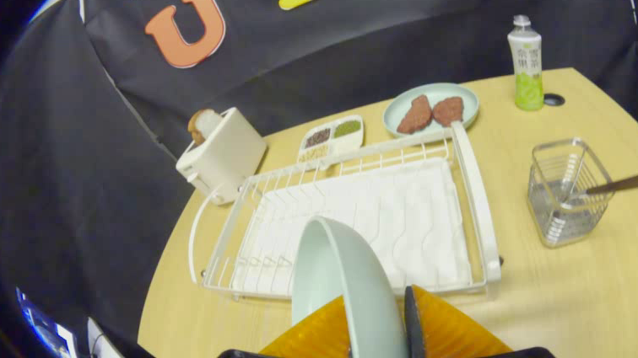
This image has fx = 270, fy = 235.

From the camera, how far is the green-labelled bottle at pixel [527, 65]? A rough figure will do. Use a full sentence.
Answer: The estimated depth of the green-labelled bottle at pixel [527, 65] from the camera is 31 cm.
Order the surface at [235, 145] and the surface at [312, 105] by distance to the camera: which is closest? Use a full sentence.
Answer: Comparing the surface at [235, 145] and the surface at [312, 105], the smaller distance from the camera belongs to the surface at [235, 145].
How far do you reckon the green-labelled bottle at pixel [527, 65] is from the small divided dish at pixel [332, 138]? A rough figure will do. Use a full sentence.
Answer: The real-world distance between the green-labelled bottle at pixel [527, 65] and the small divided dish at pixel [332, 138] is approximately 45 cm.
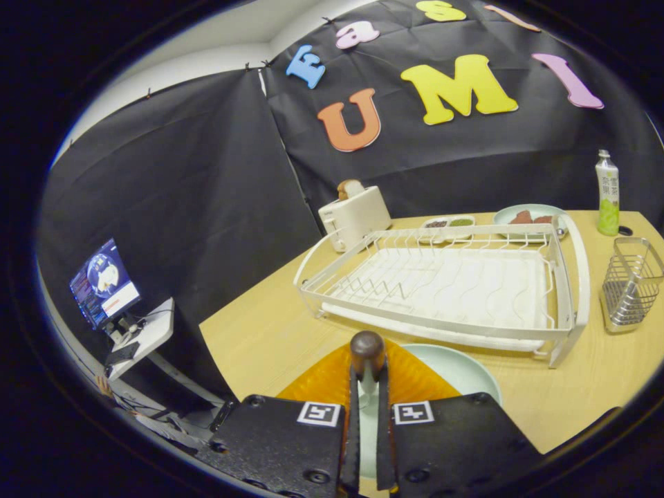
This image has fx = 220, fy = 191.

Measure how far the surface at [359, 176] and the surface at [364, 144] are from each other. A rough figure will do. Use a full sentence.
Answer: A straight line from the surface at [359, 176] to the surface at [364, 144] would be 17 cm long.
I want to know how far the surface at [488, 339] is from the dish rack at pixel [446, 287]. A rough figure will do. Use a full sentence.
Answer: Measured point to point, the surface at [488, 339] and the dish rack at pixel [446, 287] are 15 cm apart.
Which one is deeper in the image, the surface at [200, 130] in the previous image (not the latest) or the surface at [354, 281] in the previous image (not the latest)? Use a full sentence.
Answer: Between the surface at [354, 281] in the previous image (not the latest) and the surface at [200, 130] in the previous image (not the latest), the more distant from the lens is the surface at [200, 130] in the previous image (not the latest).
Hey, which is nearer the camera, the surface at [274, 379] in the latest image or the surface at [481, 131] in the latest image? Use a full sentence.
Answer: Comparing how far the surface at [274, 379] in the latest image and the surface at [481, 131] in the latest image are from the camera, the nearer is the surface at [274, 379] in the latest image.
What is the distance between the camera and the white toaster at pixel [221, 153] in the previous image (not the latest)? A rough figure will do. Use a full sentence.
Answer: Seen from the camera, the white toaster at pixel [221, 153] in the previous image (not the latest) lies at a depth of 57 cm.
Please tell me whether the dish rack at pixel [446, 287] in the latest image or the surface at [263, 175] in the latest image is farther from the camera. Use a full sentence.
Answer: Between the dish rack at pixel [446, 287] in the latest image and the surface at [263, 175] in the latest image, the object deeper in the scene is the surface at [263, 175] in the latest image.
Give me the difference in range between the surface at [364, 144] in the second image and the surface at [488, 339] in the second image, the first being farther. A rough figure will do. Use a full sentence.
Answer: The depth of the surface at [364, 144] in the second image exceeds that of the surface at [488, 339] in the second image by 62 cm.
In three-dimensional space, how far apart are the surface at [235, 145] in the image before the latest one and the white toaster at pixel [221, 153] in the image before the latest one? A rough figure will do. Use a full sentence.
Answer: Taking depth into account, the surface at [235, 145] in the image before the latest one and the white toaster at pixel [221, 153] in the image before the latest one are 6 cm apart.
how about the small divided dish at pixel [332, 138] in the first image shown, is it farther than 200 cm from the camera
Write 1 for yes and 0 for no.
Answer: 0
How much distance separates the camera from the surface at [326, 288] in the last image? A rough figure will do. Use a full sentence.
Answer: The surface at [326, 288] in the last image has a depth from the camera of 46 cm.
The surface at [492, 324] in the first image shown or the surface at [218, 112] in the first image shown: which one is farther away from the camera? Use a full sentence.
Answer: When the surface at [492, 324] in the first image shown and the surface at [218, 112] in the first image shown are compared by camera distance, the farther is the surface at [218, 112] in the first image shown.
